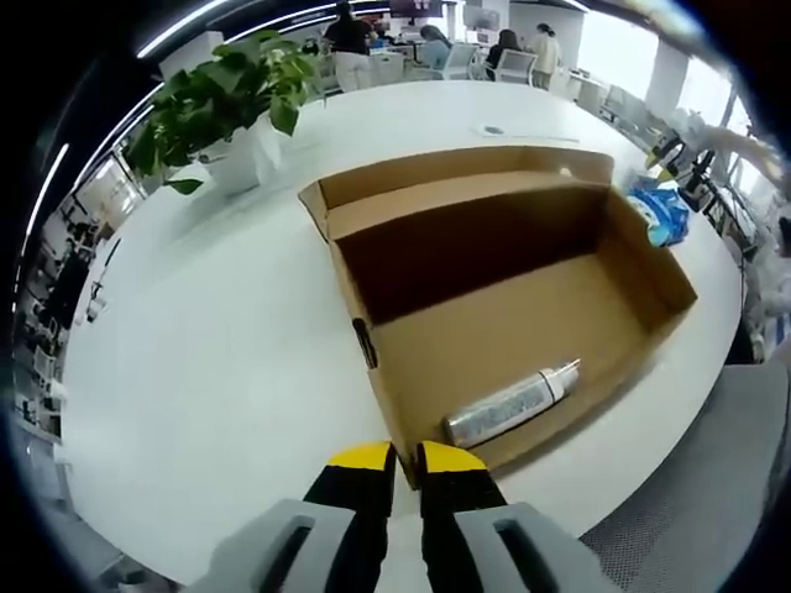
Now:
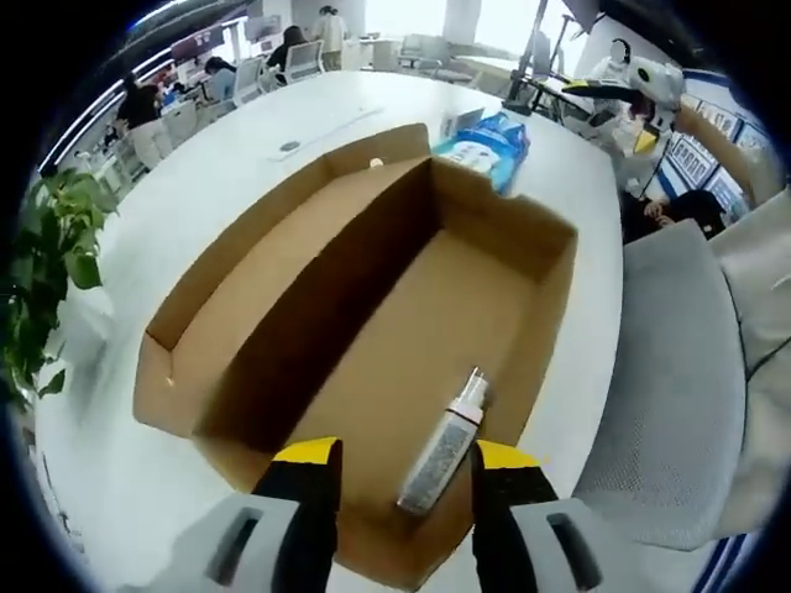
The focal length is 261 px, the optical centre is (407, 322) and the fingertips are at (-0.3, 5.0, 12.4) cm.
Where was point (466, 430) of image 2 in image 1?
[544, 398]
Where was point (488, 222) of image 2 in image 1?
[636, 259]
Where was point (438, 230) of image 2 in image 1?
[589, 253]
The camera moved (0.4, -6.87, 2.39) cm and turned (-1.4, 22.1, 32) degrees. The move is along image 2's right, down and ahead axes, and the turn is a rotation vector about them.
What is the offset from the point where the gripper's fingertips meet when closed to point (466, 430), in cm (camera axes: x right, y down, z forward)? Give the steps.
Same point in image 1: (544, 398)
Lens distortion: too large to triangulate
Estimated depth ≈ 17.2 cm
Right of the camera ≈ 4.2 cm
Down from the camera ≈ 7.7 cm
From the fingertips = (right, down, depth) − fingertips = (4.2, 7.7, 17.2) − (-0.3, 5.0, 12.4) = (4.5, 2.7, 4.8) cm
Between the fingers? no
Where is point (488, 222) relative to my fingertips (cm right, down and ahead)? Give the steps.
Same point in image 1: (636, 259)
Lens distortion: too large to triangulate
Estimated depth ≈ 23.9 cm
Right of the camera ≈ 8.1 cm
Down from the camera ≈ -10.0 cm
From the fingertips = (right, down, depth) − fingertips = (8.1, -10.0, 23.9) − (-0.3, 5.0, 12.4) = (8.4, -15.0, 11.5) cm
Between the fingers? no
